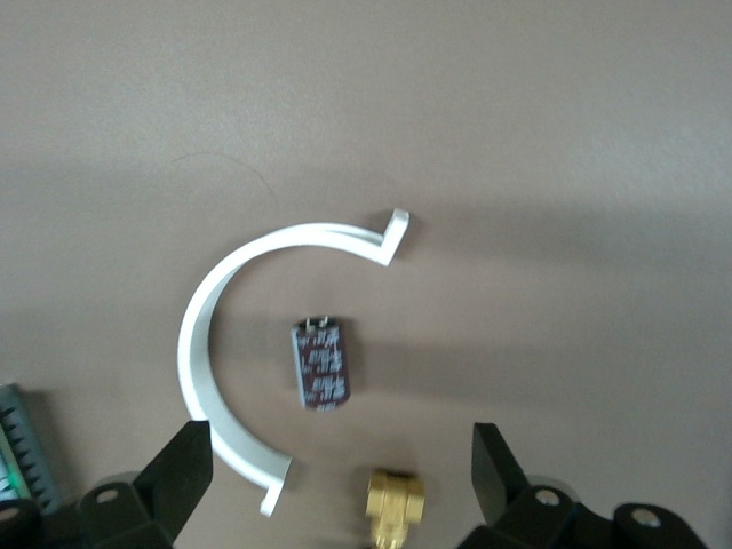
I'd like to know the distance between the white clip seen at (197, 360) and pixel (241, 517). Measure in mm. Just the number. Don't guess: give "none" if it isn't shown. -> 123
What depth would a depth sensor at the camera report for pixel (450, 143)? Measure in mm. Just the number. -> 240
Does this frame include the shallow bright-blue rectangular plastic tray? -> no
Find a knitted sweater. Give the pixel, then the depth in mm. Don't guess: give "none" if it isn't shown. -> none
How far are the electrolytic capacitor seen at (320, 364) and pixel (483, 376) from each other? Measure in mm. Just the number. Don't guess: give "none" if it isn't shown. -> 99
